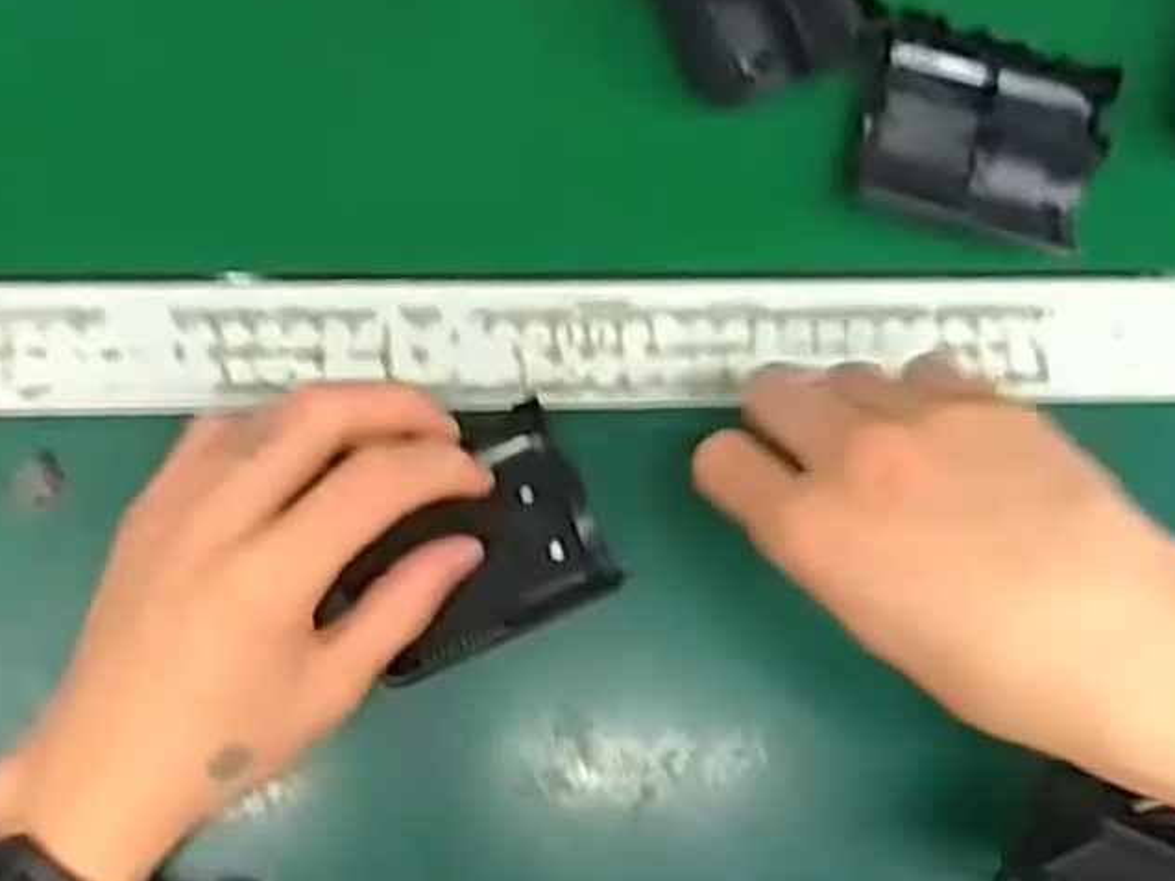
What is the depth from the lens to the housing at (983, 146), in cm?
42.4
